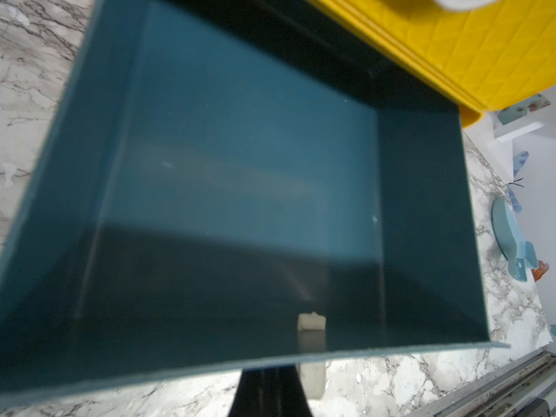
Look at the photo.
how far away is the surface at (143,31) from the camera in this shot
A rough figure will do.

0.12 m

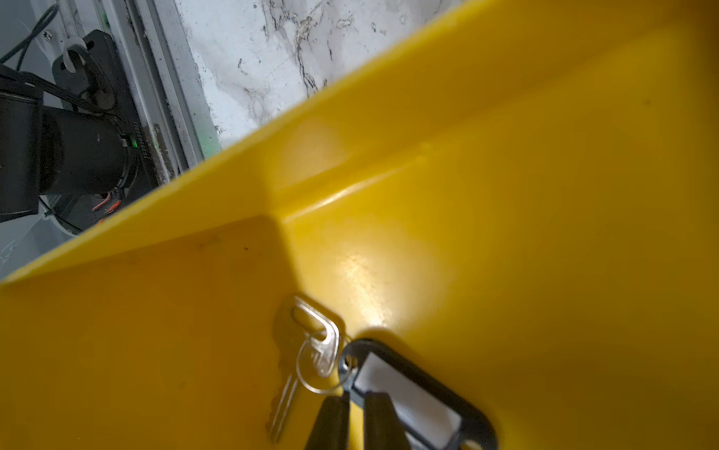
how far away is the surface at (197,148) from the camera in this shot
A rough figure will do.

0.30 m

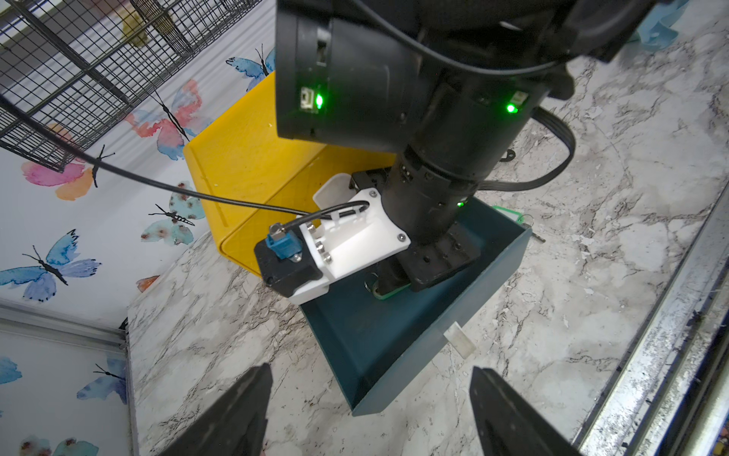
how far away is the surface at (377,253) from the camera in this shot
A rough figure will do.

0.15 m

